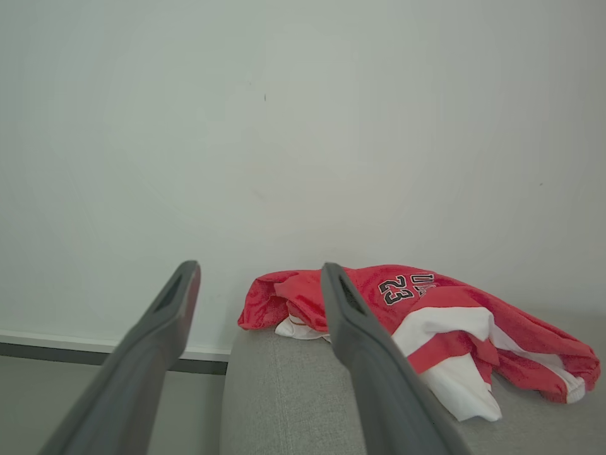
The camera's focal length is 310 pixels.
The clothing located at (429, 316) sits 29 cm from the camera.
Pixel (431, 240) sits 65 cm from the camera.
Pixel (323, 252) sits 62 cm from the camera.
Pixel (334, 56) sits 50 cm from the camera.
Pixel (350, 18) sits 48 cm from the camera.
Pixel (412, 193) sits 61 cm from the camera.
